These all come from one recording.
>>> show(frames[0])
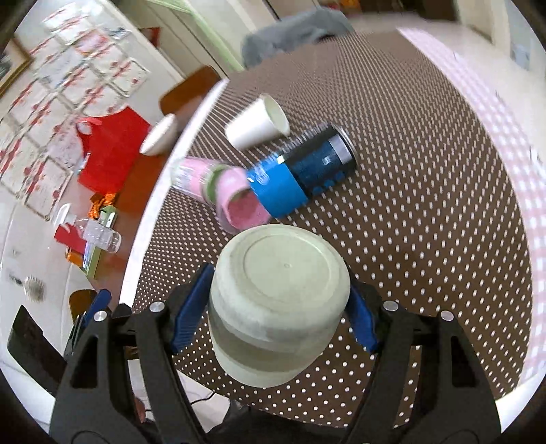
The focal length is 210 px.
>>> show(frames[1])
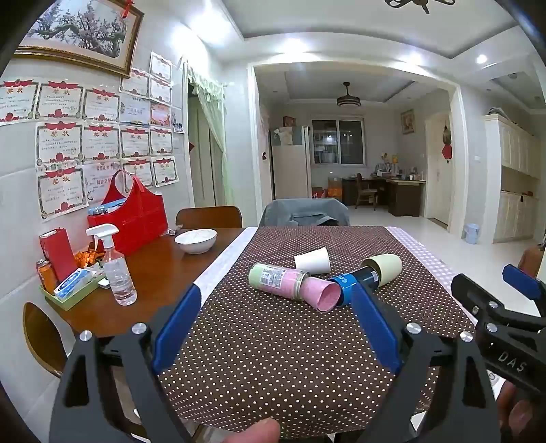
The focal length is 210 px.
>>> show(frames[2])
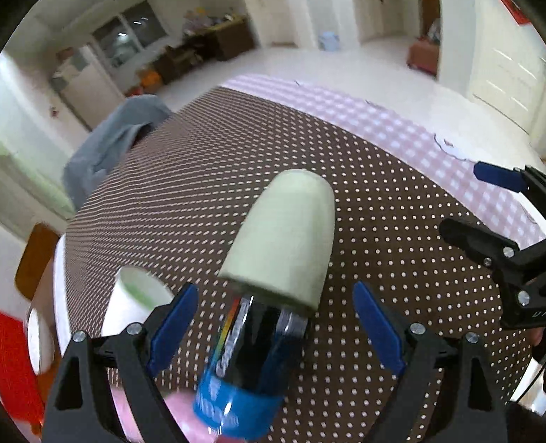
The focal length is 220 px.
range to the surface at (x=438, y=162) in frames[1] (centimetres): 299.3
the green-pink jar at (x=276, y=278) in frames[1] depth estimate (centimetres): 44.6
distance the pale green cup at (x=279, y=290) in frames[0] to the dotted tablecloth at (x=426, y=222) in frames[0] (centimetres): 16.8
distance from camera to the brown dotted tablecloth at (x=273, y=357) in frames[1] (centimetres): 29.6
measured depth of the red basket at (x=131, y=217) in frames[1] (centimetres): 75.9
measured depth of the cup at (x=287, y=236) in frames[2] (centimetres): 14.3
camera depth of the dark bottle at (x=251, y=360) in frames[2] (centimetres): 11.5
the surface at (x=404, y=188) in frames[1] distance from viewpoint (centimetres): 342.9
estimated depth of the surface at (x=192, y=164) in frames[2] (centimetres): 32.4
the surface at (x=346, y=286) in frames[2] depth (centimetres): 17.8
